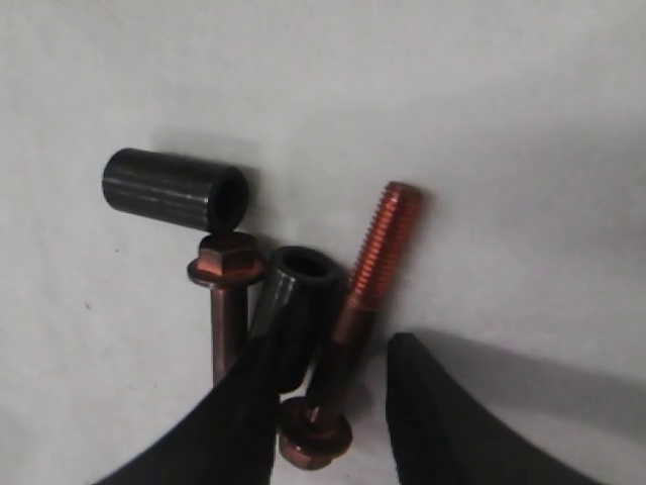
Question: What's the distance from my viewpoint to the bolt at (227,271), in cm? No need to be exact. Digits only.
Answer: 12

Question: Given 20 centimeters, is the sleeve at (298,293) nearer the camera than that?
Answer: Yes

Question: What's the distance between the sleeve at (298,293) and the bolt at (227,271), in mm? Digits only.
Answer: 18

